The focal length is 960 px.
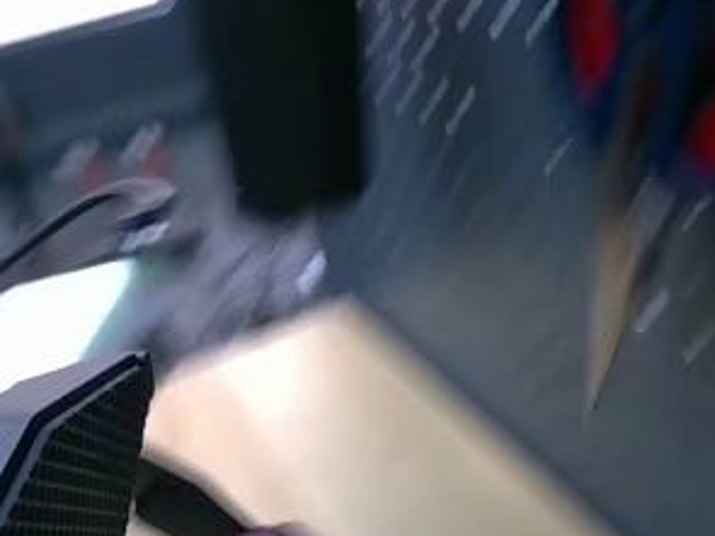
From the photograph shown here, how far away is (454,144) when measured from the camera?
16.15 inches

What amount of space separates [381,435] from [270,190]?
0.195 metres

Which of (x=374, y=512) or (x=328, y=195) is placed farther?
(x=374, y=512)

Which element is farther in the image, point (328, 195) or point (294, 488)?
point (294, 488)

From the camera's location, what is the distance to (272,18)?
33.7 centimetres

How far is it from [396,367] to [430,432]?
7.4 cm

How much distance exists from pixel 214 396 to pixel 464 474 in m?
0.188

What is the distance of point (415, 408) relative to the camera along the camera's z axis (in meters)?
0.534

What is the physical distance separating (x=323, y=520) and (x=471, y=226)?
0.163 m

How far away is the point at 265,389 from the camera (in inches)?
23.24

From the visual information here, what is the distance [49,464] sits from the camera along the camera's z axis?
0.077 meters

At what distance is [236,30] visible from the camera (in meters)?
0.341

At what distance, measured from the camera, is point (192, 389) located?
2.003 feet

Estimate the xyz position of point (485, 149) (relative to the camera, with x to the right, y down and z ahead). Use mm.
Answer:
(52, -48, 386)

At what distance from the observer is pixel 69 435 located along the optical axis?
0.081m

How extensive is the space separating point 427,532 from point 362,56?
220 millimetres

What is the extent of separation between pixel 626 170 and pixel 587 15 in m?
0.042

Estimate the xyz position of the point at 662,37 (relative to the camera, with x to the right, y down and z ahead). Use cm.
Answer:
(7.1, -5.3, 22.1)

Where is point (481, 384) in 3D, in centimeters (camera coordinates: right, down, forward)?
(6.3, 6.0, 48.7)

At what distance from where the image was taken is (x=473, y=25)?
361 mm
